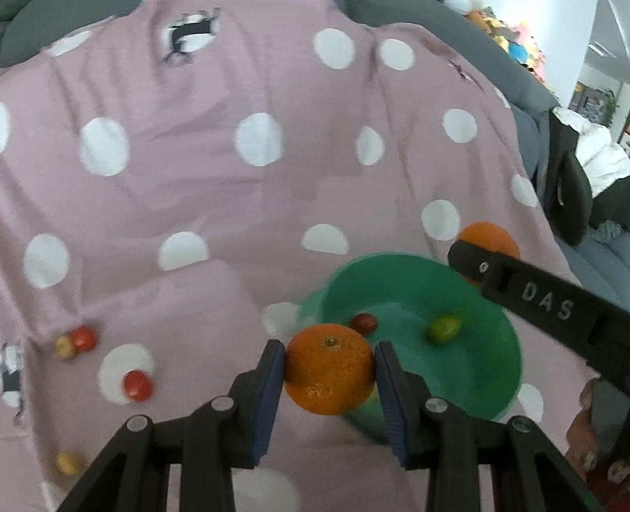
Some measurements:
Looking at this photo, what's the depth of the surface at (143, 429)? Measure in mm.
Approximately 61 mm.
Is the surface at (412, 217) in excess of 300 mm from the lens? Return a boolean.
True
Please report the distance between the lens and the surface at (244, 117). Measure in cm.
Around 32.0 cm.
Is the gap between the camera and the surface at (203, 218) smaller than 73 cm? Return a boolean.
True
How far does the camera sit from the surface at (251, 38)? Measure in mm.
284 mm or so.
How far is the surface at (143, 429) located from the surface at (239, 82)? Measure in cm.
Straight line: 34.8 cm.
